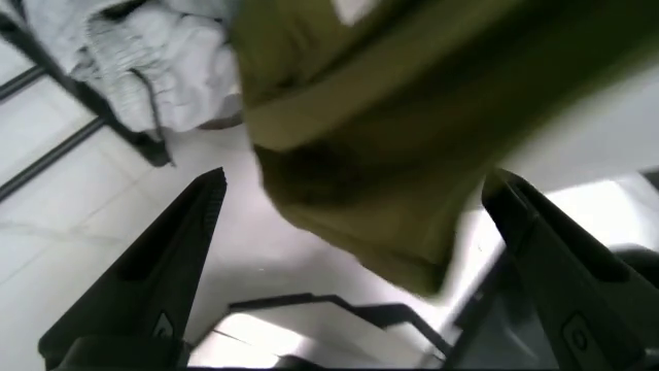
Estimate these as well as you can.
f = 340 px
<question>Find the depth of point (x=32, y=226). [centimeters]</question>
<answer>Approximately 56.8 centimeters.</answer>
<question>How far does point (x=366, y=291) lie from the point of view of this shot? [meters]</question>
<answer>0.747 meters or so.</answer>
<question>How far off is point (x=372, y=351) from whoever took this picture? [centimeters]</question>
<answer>It's 46.3 centimeters away.</answer>
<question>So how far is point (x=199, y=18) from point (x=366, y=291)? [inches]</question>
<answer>24.8 inches</answer>
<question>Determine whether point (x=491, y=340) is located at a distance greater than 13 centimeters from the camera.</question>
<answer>yes</answer>
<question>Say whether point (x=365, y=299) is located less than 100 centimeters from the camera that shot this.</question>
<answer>yes</answer>
